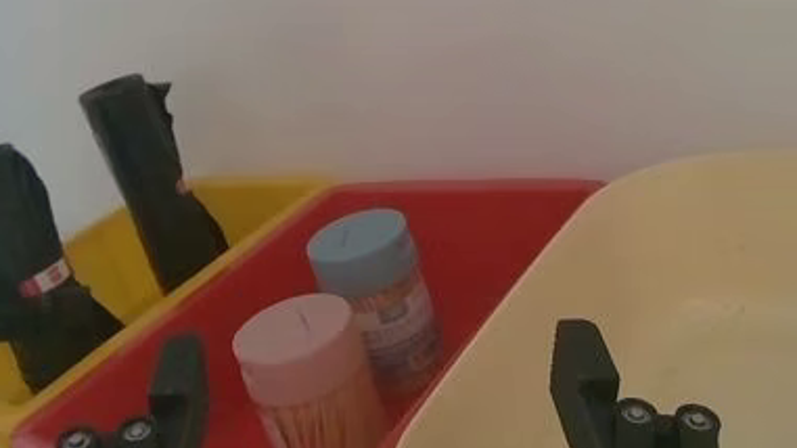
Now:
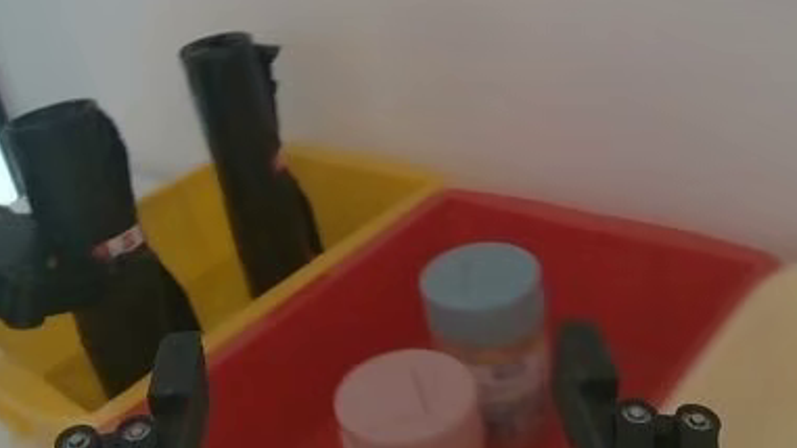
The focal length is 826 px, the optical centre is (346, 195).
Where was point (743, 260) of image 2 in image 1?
[576, 190]
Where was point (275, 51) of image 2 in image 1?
[166, 87]
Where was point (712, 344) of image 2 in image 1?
[546, 248]
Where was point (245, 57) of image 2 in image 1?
[140, 95]
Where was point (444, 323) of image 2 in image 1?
[328, 278]
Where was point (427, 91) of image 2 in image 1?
[306, 106]
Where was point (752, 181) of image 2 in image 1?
[580, 130]
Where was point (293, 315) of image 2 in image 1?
[201, 301]
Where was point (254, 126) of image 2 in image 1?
[152, 153]
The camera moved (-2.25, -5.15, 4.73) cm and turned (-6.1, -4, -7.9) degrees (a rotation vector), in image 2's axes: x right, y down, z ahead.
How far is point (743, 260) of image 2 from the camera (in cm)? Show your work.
In image 1: (576, 190)
Lens distortion: small
Corrected for the turn = (576, 190) rotated by (6.1, 4, 7.9) degrees = (645, 137)
Disparity in y = 137 - 260 = -123 px
Pixels from centre = 137 - 195 = -58 px
Depth = (focal length * move down - pixels from centre * move ahead) / disparity = (826 * (-5.15) - (-58) * 4.73) / (-123) = (-4253.9 - (-274.34)) / (-123) = -3979.56 / (-123) = 32.4 cm
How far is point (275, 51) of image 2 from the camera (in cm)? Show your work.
In image 1: (166, 87)
Lens distortion: small
Corrected for the turn = (166, 87) rotated by (6.1, 4, 7.9) degrees = (245, -22)
Disparity in y = -22 - 51 = -73 px
Pixels from centre = -22 - 195 = -217 px
Depth = (focal length * move down - pixels from centre * move ahead) / disparity = (826 * (-5.15) - (-217) * 4.73) / (-73) = (-4253.9 - (-1026.41)) / (-73) = -3227.49 / (-73) = 44.2 cm
